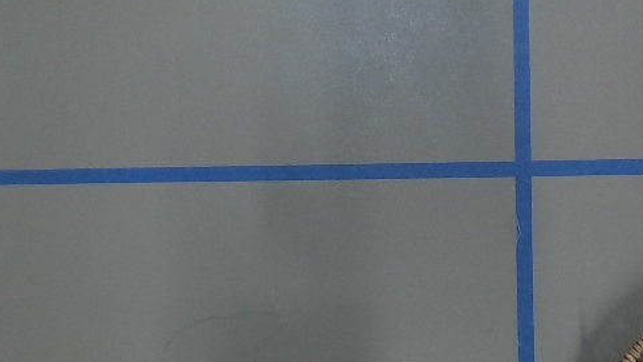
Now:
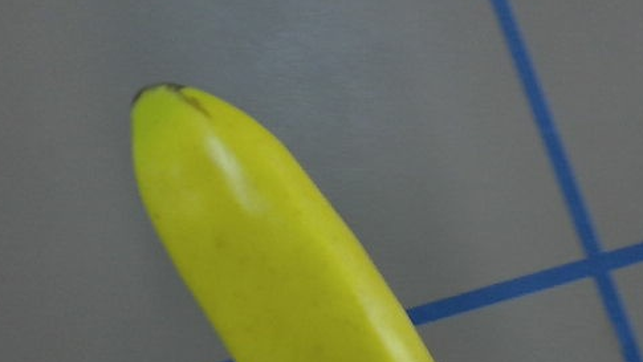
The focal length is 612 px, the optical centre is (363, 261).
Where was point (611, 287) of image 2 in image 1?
[528, 189]
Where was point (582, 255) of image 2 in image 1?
[513, 158]
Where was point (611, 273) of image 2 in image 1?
[532, 179]
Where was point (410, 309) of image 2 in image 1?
[352, 165]
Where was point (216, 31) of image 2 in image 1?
out of view
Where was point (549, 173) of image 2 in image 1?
[507, 81]
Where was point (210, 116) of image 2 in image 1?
moved
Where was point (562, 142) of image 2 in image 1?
[527, 57]
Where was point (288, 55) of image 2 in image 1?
out of view
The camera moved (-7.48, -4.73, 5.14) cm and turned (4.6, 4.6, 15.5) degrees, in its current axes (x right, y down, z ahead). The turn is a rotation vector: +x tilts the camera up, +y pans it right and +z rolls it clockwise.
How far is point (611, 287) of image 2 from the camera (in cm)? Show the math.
In image 1: (528, 189)
Lens distortion: small
With the camera's turn undone = (528, 189) rotated by (-4.6, -4.6, -15.5) degrees = (458, 205)
Shift in x = 458 - 611 = -153 px
Pixels from centre = 458 - 363 = 95 px
Depth = (focal length × move right - pixels from centre × move ahead) / shift = (612 × (-7.48) - 95 × 5.14) / (-153) = (-4577.76 - 488.3) / (-153) = -5066.06 / (-153) = 33.1 cm
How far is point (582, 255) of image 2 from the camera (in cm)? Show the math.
In image 1: (513, 158)
Lens distortion: small
With the camera's turn undone = (513, 158) rotated by (-4.6, -4.6, -15.5) degrees = (435, 180)
Shift in x = 435 - 582 = -147 px
Pixels from centre = 435 - 363 = 72 px
Depth = (focal length × move right - pixels from centre × move ahead) / shift = (612 × (-7.48) - 72 × 5.14) / (-147) = (-4577.76 - 370.08) / (-147) = -4947.84 / (-147) = 33.7 cm
